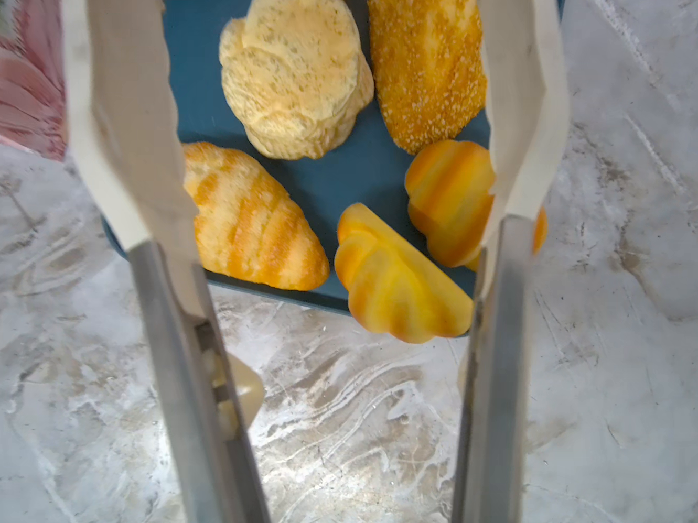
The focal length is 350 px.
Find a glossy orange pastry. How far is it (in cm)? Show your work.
Pixel: (405, 301)
Endpoints: (339, 245), (447, 336)
Apparent size = sqrt((447 - 339)^2 + (336 - 245)^2) = 141 px
Actual size ≈ 7.4 cm
Distance = focal length * actual size / apparent size = 350 * 7.4 / 141 = 18.4 cm
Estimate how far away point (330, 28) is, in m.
0.18
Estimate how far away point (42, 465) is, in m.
0.24
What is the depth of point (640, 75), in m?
0.26
